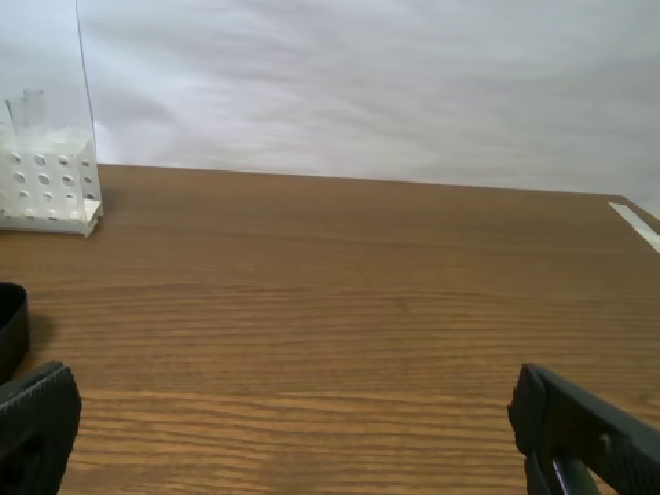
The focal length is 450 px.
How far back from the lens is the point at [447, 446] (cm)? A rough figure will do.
30 cm from the camera.

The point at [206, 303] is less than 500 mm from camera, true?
yes

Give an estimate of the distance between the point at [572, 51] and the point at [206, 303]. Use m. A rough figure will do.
I'd say 0.56 m.

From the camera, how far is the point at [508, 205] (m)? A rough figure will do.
It's 0.65 m away.

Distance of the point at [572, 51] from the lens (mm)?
603 mm or so.

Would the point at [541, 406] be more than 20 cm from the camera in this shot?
no

